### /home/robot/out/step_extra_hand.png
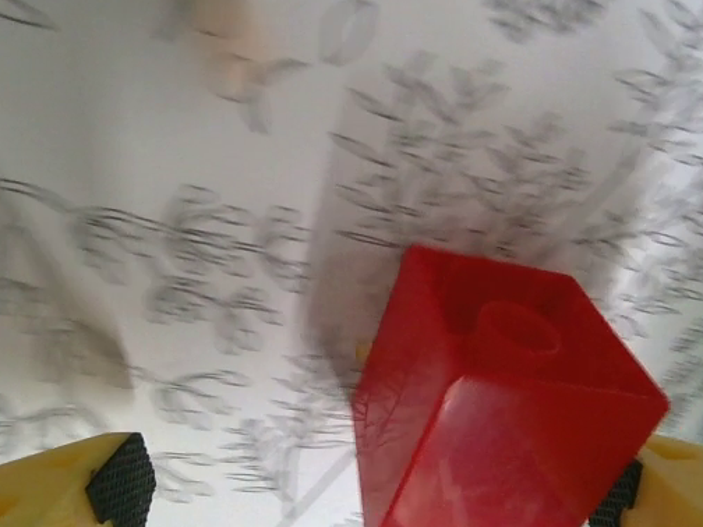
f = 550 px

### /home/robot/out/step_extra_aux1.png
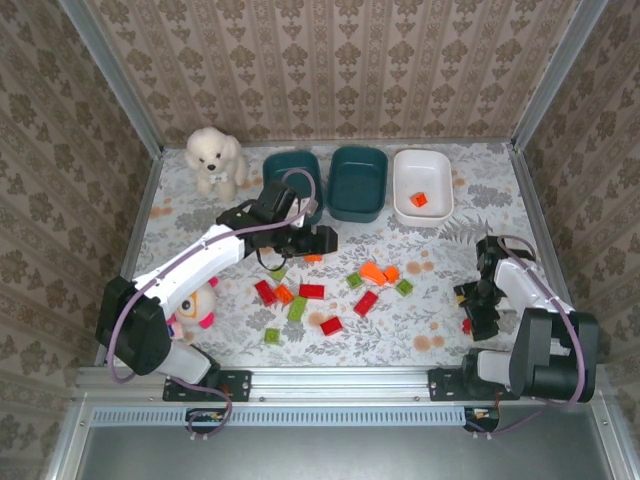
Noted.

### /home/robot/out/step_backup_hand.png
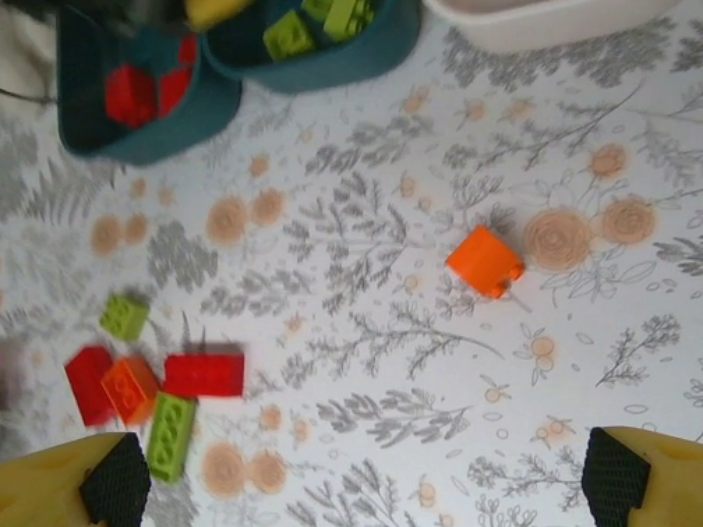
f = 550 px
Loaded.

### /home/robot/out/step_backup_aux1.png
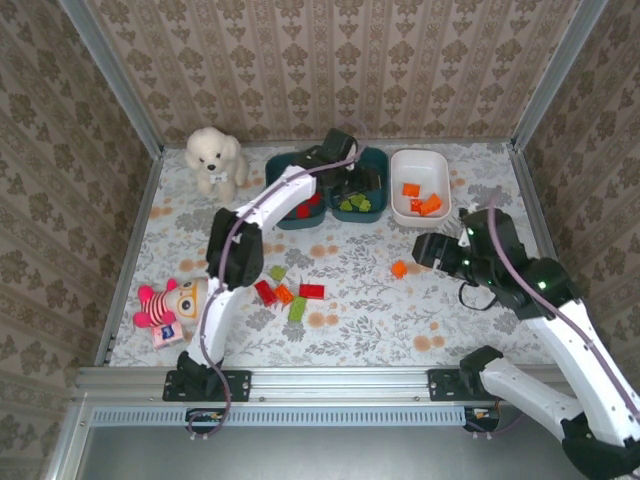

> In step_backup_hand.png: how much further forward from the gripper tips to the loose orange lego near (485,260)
Looks like 21.9 cm.
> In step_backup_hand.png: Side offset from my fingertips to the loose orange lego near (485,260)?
My estimate is 7.4 cm to the right.
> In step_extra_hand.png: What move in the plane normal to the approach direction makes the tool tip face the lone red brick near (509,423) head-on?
The move is 1.8 cm to the right and 2.1 cm up.
